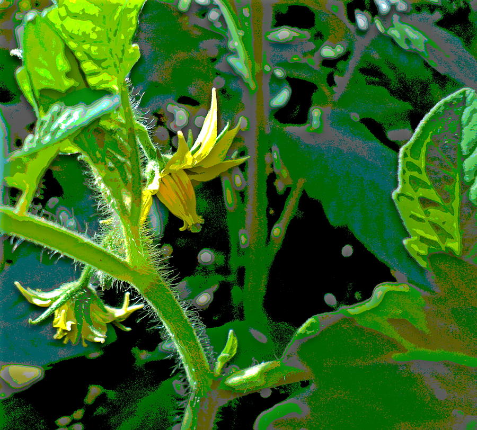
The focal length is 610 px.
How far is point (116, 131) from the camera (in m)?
0.103
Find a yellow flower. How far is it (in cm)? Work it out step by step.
Pixel: (191, 169)
Opposite edges: (142, 222), (239, 119)
Span in the image = sqrt((239 - 142)^2 + (222 - 119)^2) = 141 px
Physical span: about 2.8 cm
Distance from the camera = focal length * physical span / span in the image = 610 * 2.8 / 141 = 12.1 cm
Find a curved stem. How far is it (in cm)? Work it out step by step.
Pixel: (178, 337)
Opposite edges: (149, 268), (195, 427)
Span in the image = sqrt((195 - 149)^2 + (427 - 268)^2) = 166 px
Physical span: about 3.3 cm
Distance from the camera = focal length * physical span / span in the image = 610 * 3.3 / 166 = 12.1 cm
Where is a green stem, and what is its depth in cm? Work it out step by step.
Pixel: (135, 176)
Opposite edges: (124, 82), (134, 253)
Span in the image = sqrt((134 - 124)^2 + (253 - 82)^2) = 171 px
Physical span: about 2.9 cm
Distance from the camera = focal length * physical span / span in the image = 610 * 2.9 / 171 = 10.3 cm
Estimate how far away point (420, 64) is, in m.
0.161
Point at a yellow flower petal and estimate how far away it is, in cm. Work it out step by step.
Pixel: (206, 133)
Opposite edges: (198, 163), (214, 88)
Span in the image = sqrt((214 - 198)^2 + (163 - 88)^2) = 77 px
Physical span: about 1.5 cm
Distance from the camera = focal length * physical span / span in the image = 610 * 1.5 / 77 = 11.9 cm
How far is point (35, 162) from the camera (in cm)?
9.3
